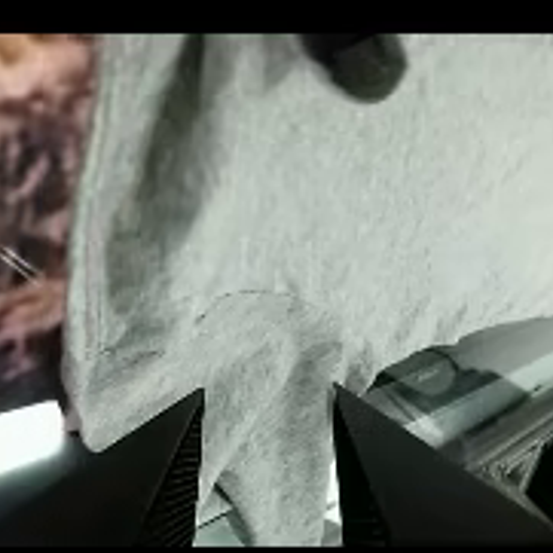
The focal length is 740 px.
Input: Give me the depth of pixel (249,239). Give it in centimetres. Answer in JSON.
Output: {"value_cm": 29.1}
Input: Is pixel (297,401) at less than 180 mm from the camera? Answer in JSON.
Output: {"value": false}
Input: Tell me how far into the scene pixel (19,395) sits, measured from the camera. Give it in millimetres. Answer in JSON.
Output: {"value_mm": 258}
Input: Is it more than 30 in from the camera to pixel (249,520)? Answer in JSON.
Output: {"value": false}
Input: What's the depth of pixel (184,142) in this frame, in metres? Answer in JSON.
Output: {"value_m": 0.248}
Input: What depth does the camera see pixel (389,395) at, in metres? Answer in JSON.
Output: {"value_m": 0.484}
